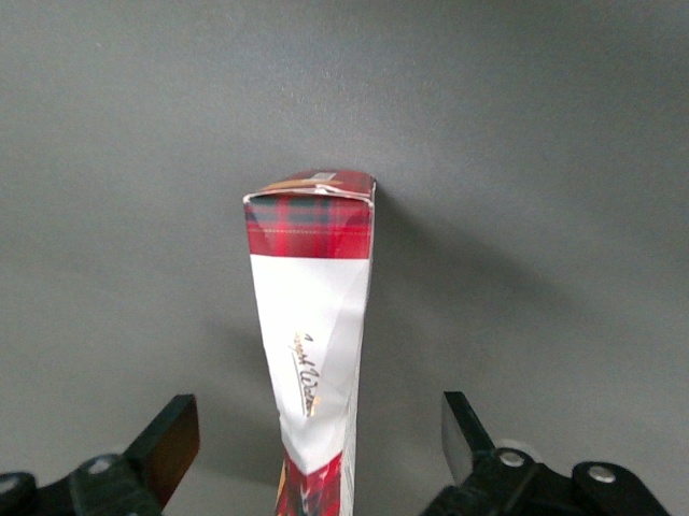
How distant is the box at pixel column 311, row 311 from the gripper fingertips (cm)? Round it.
About 5cm.
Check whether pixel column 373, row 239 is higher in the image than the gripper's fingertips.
Yes.
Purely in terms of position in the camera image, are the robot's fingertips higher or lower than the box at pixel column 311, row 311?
Lower.
